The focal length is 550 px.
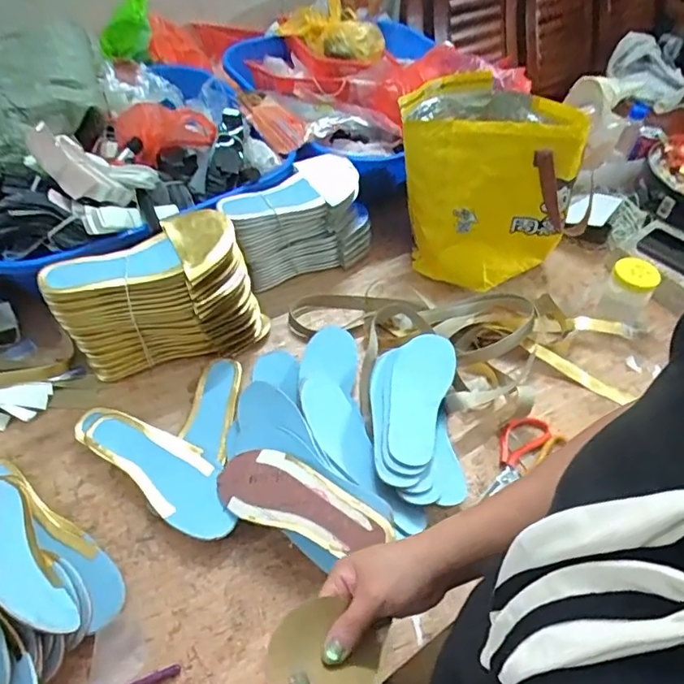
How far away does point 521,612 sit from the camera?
0.229 metres

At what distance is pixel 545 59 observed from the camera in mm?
2218

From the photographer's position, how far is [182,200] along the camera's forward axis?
0.891m

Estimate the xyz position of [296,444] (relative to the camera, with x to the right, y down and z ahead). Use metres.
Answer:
(-0.058, 0.133, 0.706)

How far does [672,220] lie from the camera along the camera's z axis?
1.083 meters

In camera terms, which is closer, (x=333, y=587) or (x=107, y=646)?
(x=333, y=587)

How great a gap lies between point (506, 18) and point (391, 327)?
167.9 cm

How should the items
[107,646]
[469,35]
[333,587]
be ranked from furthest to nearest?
[469,35] > [107,646] > [333,587]

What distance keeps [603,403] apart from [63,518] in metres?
0.778

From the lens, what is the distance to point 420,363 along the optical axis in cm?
83.9

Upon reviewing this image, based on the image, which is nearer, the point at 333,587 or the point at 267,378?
the point at 333,587

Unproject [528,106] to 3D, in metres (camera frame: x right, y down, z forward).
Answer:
(0.352, -0.445, 1.031)

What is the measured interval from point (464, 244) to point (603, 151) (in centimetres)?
52.7

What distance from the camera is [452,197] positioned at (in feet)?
2.984

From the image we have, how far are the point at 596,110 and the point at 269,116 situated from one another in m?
0.671

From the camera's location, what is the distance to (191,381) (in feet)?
2.797

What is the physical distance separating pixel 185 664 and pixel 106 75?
41.51 inches

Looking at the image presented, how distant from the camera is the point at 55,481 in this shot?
732mm

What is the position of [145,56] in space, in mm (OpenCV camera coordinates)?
(-437, -636, 1218)

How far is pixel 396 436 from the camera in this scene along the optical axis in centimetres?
73.1

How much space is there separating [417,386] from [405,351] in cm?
7.3

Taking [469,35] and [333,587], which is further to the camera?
[469,35]

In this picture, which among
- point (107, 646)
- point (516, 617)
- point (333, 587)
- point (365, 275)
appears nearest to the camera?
point (516, 617)
